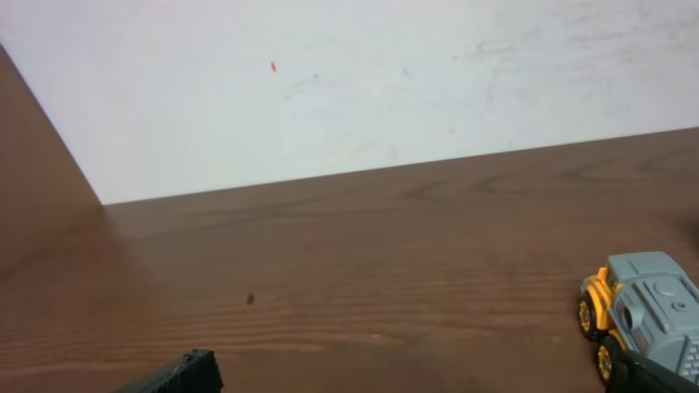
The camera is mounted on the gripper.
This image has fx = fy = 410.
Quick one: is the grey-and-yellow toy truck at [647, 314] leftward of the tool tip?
No.

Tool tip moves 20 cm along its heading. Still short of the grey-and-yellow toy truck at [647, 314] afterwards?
No.

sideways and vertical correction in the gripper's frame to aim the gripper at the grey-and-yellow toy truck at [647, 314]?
13.5 cm right / 7.1 cm down.

